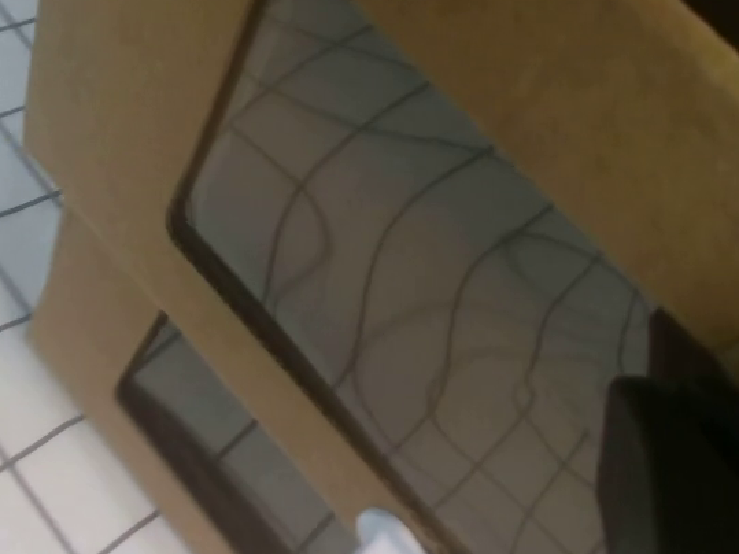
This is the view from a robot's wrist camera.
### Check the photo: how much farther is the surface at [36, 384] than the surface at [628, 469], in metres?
0.230

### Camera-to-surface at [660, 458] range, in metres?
0.083

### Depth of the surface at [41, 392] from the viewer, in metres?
0.332

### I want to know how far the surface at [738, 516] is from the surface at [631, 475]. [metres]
0.041

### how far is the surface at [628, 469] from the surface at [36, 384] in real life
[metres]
0.284

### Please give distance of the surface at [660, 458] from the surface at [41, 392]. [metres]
0.297

